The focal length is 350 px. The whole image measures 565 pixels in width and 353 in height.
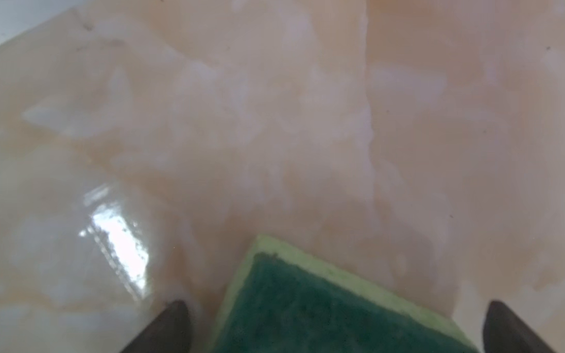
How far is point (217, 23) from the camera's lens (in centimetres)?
9.6

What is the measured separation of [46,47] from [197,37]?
1.50 inches

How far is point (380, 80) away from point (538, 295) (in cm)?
8.8

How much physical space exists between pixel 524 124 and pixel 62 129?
0.137 m

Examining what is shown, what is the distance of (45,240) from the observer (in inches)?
4.15

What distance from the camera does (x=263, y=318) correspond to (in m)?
0.088

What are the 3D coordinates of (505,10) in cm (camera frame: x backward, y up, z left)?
(-9.6, 5.0, -7.2)

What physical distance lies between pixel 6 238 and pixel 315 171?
82 millimetres

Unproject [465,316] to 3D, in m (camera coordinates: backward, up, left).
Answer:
(-0.113, -0.043, -0.061)

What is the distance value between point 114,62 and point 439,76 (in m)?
0.094

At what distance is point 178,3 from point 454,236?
0.347ft

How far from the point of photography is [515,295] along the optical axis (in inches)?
4.42

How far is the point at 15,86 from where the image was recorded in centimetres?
9.9

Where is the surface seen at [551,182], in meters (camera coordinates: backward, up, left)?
(-0.106, -0.002, -0.091)

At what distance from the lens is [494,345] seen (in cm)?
8.8

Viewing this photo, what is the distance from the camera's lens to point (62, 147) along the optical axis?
0.101 m

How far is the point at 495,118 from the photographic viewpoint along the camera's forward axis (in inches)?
4.02

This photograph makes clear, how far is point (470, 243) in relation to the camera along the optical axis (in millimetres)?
109
